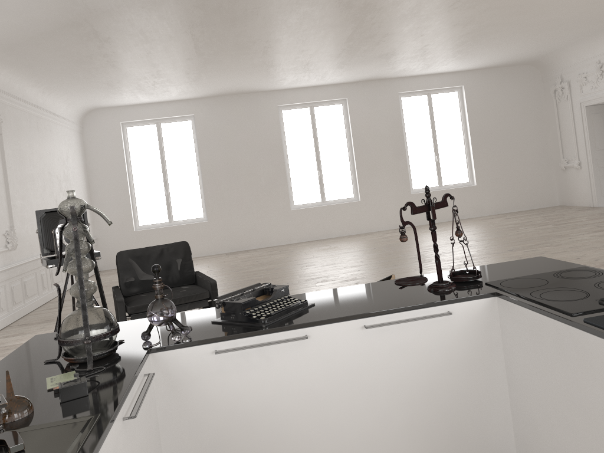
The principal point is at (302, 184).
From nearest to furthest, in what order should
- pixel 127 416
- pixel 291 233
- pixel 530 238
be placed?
pixel 127 416, pixel 530 238, pixel 291 233

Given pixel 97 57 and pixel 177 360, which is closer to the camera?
pixel 177 360

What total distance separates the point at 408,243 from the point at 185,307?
6172mm

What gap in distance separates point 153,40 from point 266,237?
6.33 m

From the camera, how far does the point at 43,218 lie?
5.53m

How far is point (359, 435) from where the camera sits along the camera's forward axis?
7.04ft

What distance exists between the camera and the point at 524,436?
2.14 m

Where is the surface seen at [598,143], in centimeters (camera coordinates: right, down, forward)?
(708, -100, 1243)

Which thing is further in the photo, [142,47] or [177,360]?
[142,47]

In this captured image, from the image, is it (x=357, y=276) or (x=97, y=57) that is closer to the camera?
(x=357, y=276)

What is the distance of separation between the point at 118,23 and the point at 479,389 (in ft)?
20.6

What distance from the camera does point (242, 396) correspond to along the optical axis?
2.09 meters

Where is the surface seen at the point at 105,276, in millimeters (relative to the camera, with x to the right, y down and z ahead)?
(-4234, 1971, 11223)

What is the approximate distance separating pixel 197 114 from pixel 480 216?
7676mm

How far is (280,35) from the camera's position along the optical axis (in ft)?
27.1

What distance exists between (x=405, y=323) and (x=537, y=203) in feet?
42.7

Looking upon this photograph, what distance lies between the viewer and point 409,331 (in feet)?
7.15

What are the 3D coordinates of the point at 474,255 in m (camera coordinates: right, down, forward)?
(2.69, 1.10, 8.14)

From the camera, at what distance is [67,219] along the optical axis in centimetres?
200

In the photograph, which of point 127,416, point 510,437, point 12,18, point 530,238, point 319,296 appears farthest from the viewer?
point 530,238

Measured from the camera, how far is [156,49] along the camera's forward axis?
8176mm

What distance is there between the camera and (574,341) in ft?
5.68

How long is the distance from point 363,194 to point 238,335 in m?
11.3
